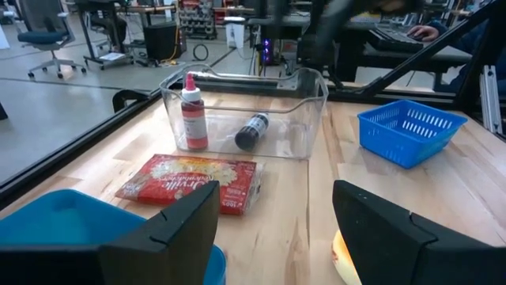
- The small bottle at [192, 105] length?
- 11.7 cm
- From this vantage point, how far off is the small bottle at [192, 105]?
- 37.4 cm
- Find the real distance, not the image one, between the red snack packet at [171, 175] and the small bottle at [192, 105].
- 10.7 cm
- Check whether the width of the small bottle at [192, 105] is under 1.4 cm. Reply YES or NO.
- NO
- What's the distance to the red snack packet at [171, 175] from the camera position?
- 33.0 cm
